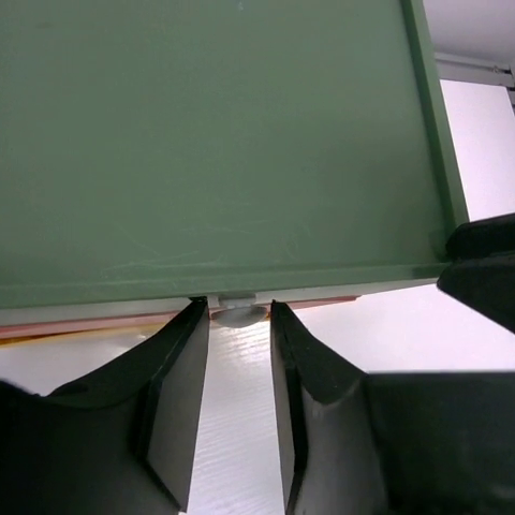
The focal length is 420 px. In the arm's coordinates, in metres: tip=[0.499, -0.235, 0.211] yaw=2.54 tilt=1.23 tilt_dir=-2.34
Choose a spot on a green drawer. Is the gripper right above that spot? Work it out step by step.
Green drawer: pixel (108, 150)
Spot straight below the gripper: (236, 310)
Gap right in the image ≈ -0.050 m
Gap up in the image ≈ 0.040 m
Image right, in the arm's axes = (cos(yaw), sin(yaw)) = (cos(2.54), sin(2.54)) = (-0.824, 0.566)
Image up, in the arm's axes = (-sin(yaw), cos(yaw)) = (-0.566, -0.824)
Move = gap right × image right + gap up × image up = -0.050 × (-0.824, 0.566) + 0.040 × (-0.566, -0.824) = (0.019, -0.061) m
Goal = tip + move = (0.499, -0.235) + (0.019, -0.061) = (0.518, -0.296) m
Length of the move = √(0.019² + (-0.061)²) = 0.064 m
Lined up (within 0.02 m)? 0.064 ≥ 0.02, so no
